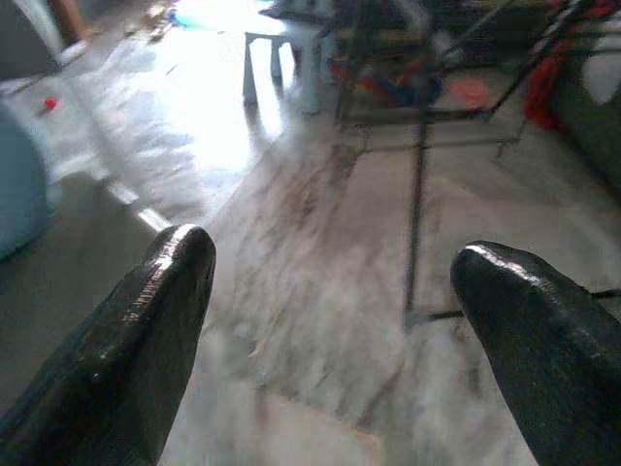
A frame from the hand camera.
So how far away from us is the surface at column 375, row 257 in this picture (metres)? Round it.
Approx. 0.93 m.
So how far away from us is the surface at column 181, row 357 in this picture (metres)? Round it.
Approx. 0.08 m.
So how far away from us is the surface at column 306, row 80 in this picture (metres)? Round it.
Approx. 1.25 m.
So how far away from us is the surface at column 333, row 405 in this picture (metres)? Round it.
Approx. 0.72 m.
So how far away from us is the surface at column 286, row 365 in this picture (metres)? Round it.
Approx. 0.77 m.
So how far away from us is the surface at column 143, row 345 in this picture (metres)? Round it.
Approx. 0.06 m.
